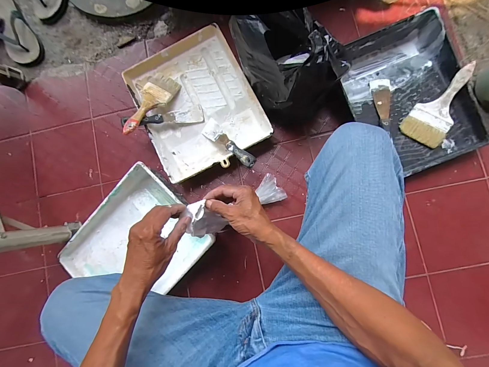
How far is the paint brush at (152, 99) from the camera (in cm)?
59.6
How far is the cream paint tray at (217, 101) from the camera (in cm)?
63.7
